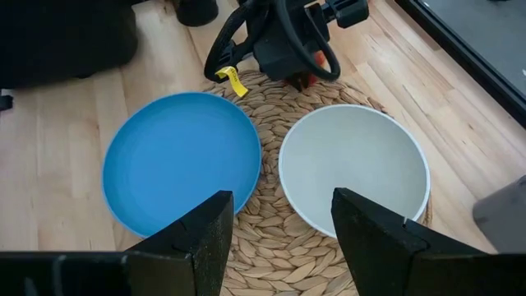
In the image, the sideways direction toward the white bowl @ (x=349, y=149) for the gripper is right.
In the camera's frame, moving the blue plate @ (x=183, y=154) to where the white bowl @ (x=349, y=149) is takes 20.9 centimeters right, 0.8 centimeters up and 3.3 centimeters back.
